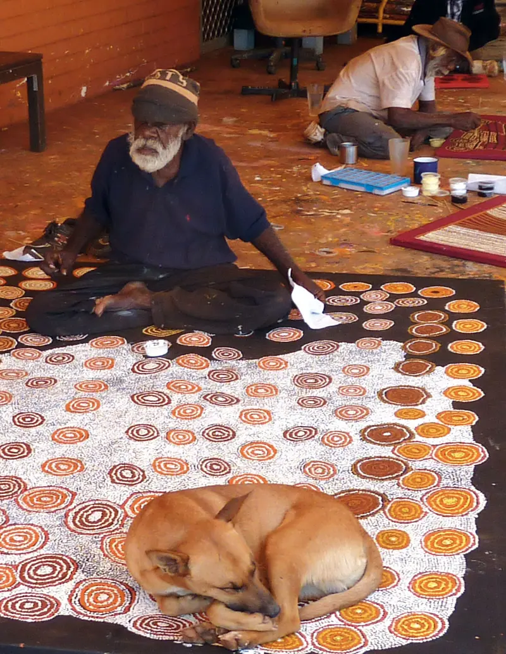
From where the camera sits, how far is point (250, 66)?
969cm

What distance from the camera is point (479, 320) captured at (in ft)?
12.3

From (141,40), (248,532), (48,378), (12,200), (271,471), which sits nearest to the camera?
(248,532)

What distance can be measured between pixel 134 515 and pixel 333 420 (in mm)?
763

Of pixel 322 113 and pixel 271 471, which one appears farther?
pixel 322 113

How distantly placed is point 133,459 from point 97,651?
822 mm

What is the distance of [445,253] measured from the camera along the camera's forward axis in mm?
4531

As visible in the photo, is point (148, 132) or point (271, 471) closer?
point (271, 471)

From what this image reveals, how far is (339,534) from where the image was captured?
2049 mm

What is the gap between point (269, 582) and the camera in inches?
76.9

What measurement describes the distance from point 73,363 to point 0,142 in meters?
3.74

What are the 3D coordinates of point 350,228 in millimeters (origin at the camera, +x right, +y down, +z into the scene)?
(494, -495, 4973)

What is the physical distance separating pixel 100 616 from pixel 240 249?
280 cm

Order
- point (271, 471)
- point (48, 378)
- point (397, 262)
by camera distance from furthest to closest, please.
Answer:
point (397, 262) > point (48, 378) > point (271, 471)

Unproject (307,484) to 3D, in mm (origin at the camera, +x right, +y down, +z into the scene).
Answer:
(147, 421, 2645)

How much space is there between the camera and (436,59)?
234 inches

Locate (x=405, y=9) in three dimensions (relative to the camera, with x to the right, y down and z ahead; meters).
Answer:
(1.61, -3.35, 10.40)

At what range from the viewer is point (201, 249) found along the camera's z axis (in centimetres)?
380

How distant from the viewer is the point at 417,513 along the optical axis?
2.50 metres

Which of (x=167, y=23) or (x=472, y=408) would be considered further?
(x=167, y=23)

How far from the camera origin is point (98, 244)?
15.1ft

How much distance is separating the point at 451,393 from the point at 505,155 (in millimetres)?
3405

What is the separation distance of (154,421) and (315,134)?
390 centimetres
